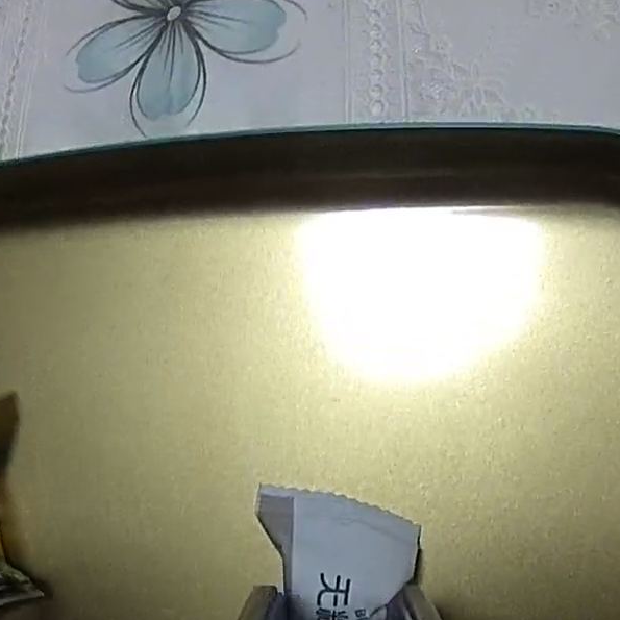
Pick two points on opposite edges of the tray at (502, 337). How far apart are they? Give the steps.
Real size ≈ 11.4 cm
Edge pixels: (248, 589), (252, 136)
Size in the image = sqrt((252 - 248)^2 + (589 - 136)^2) = 453 px
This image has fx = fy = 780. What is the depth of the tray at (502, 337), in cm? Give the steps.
Distance = focal length * real size / size in the image = 780 * 11.4 / 453 = 19.6 cm
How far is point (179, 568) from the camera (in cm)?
20.4
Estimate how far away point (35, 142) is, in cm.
22.8
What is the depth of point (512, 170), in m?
0.179
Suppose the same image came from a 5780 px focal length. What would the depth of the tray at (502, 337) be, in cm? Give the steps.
Distance = focal length * real size / size in the image = 5780 * 11.4 / 453 = 145.5 cm
